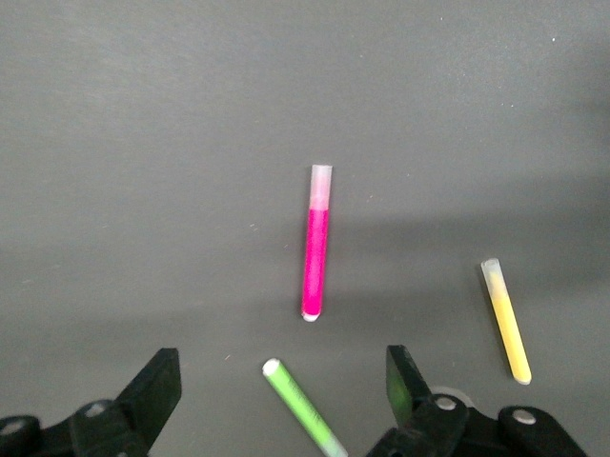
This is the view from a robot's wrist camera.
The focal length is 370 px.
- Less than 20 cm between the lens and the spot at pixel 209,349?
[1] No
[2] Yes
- 1
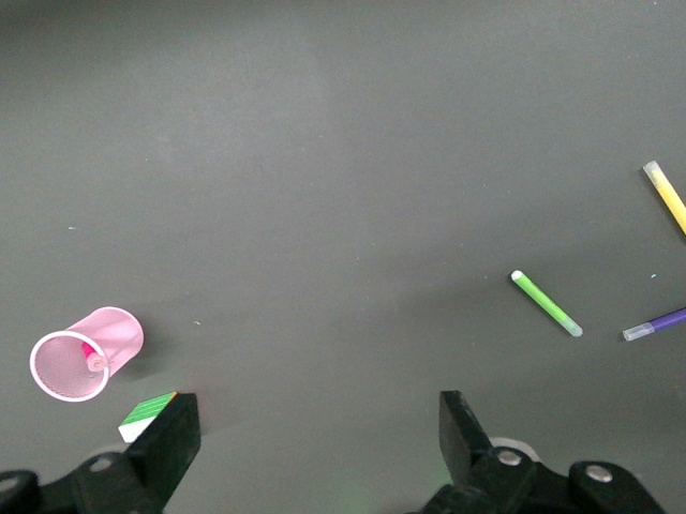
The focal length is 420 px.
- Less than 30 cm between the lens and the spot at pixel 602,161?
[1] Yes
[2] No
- 2
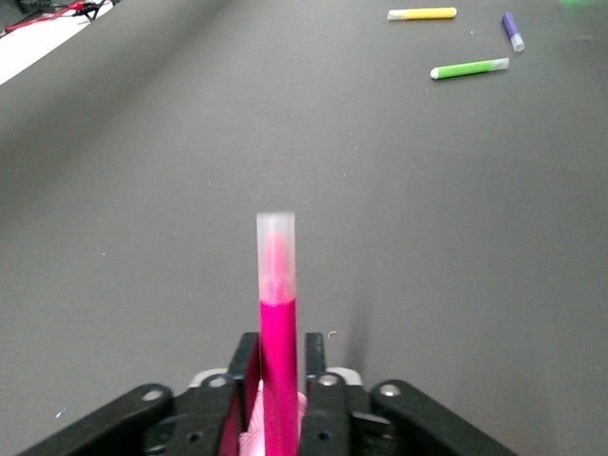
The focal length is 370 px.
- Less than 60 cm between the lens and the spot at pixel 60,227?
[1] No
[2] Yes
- 2
